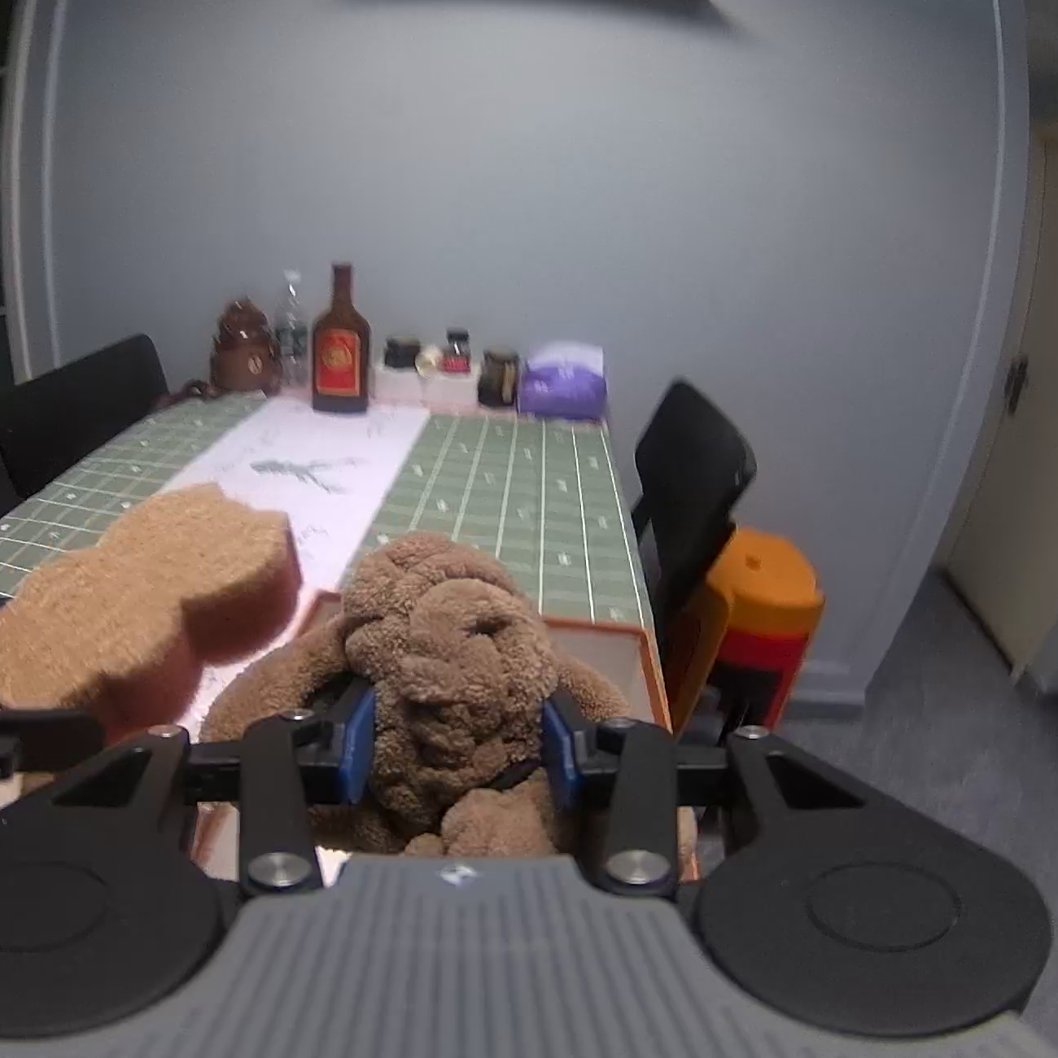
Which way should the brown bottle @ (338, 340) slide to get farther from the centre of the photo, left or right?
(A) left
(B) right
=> A
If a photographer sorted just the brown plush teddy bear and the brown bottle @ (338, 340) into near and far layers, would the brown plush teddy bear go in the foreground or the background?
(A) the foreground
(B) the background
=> A
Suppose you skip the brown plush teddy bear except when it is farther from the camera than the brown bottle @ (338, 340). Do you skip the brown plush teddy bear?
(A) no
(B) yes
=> B
